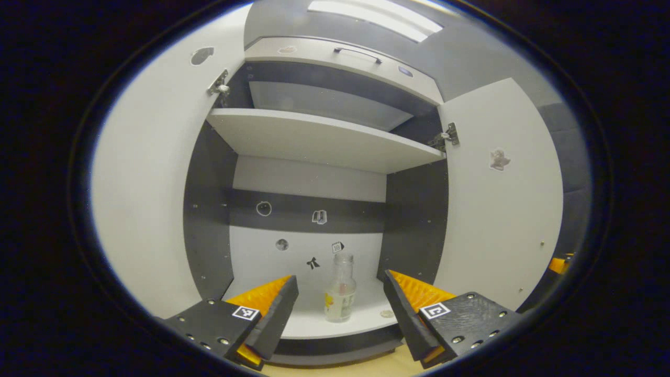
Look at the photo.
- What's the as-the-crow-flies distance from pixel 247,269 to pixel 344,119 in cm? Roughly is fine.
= 64
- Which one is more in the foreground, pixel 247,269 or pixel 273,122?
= pixel 273,122
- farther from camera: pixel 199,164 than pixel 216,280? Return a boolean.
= False
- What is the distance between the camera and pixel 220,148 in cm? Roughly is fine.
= 30
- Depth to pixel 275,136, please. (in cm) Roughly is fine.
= 32
